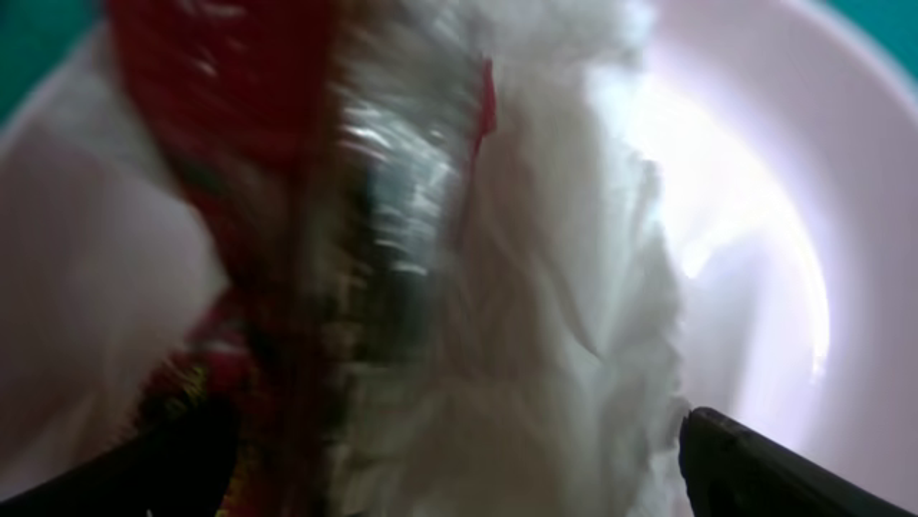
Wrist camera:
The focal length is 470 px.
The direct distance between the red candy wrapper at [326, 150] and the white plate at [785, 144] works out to 9 centimetres.
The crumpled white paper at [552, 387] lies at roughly 11 centimetres from the camera.
